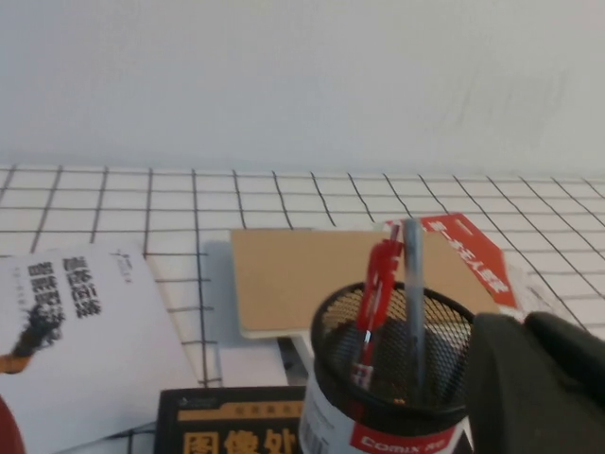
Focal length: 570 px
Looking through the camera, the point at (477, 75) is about 67.0cm away.
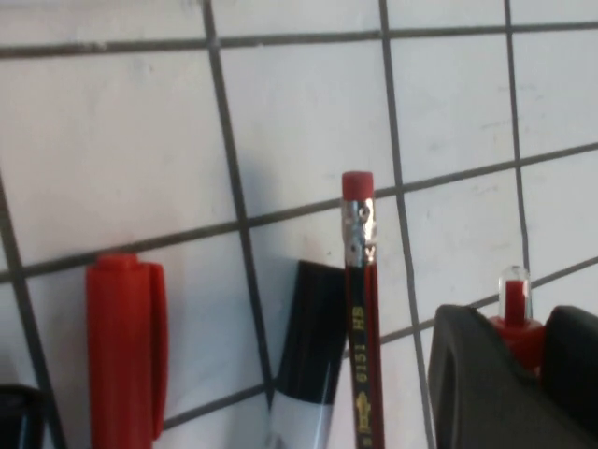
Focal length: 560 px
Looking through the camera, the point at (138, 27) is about 12.6cm away.
